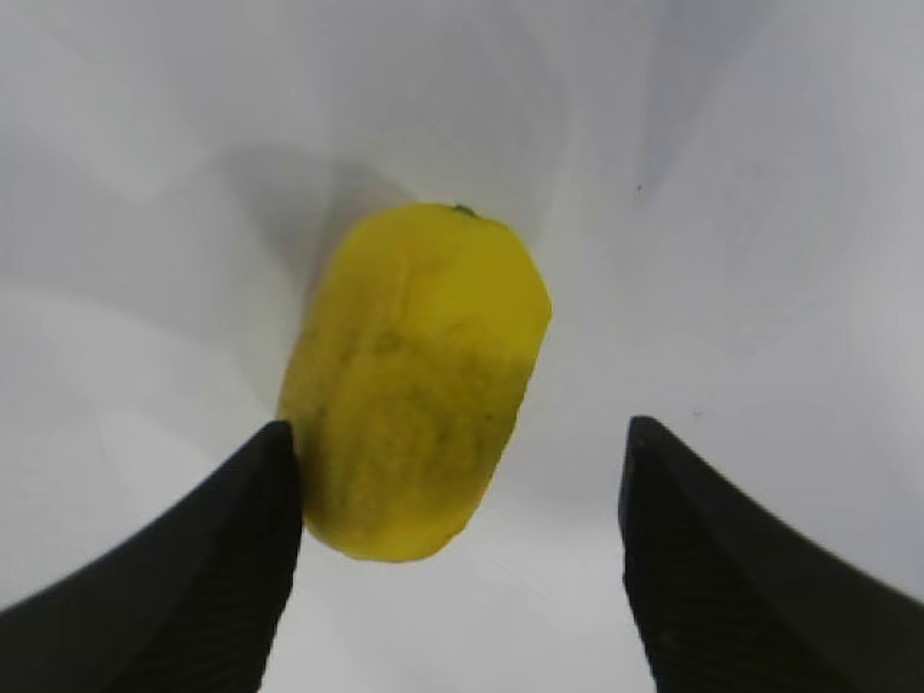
Q1. What depth would a depth sensor at the camera report for the bumpy yellow lemon, in inches? No need to be exact. Just the number.
A1. 5

Q2. Check whether the width of the bumpy yellow lemon is under 1 inch.
A2. No

